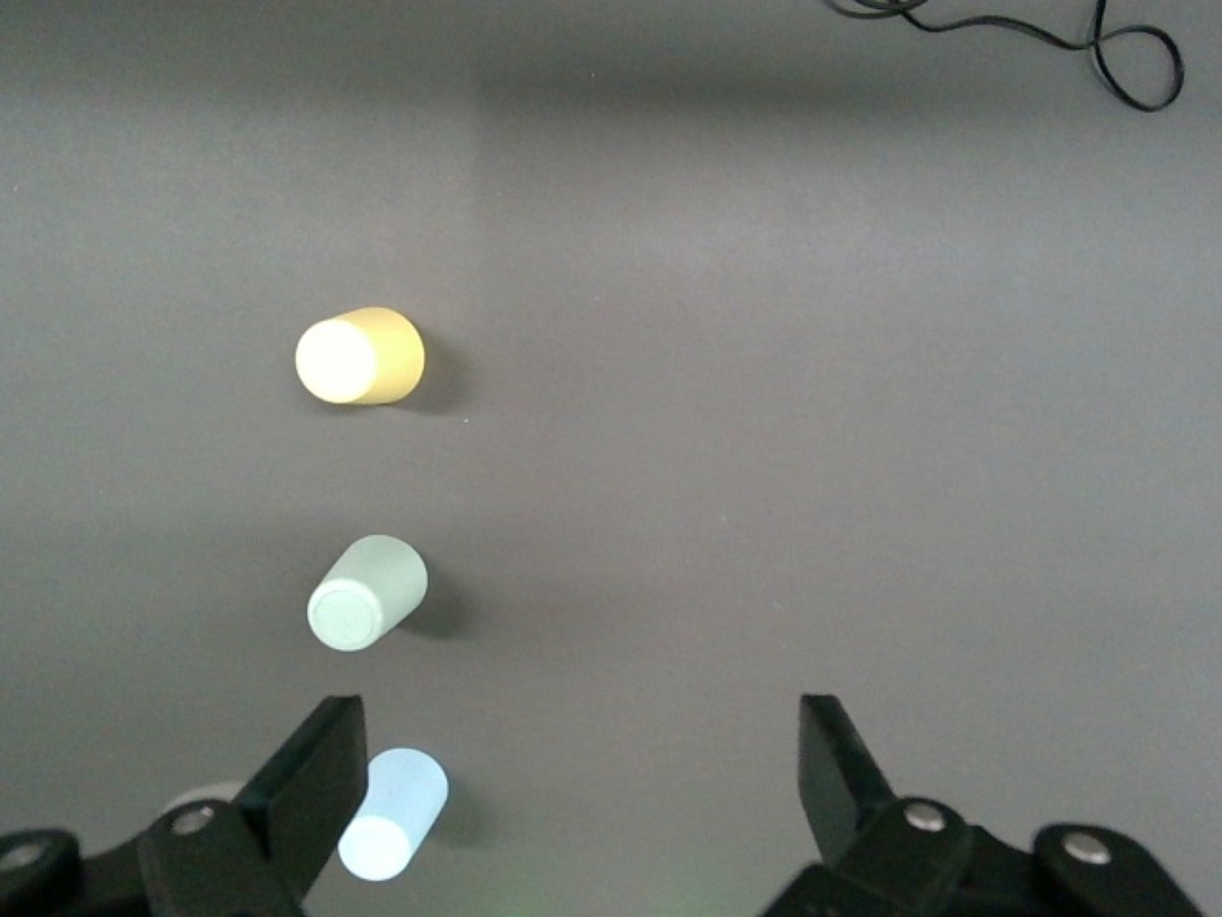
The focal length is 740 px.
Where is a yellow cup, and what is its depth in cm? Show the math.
Location: (358, 358)
Endpoints: (360, 310), (360, 404)
Apparent size = 404 − 310 = 94 px
Physical size ≈ 6.9 cm
Depth = focal length × physical size / apparent size = 740 × 6.9 / 94 = 54.3 cm
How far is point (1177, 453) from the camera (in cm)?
59.3
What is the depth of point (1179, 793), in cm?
65.1
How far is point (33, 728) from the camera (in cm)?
65.0
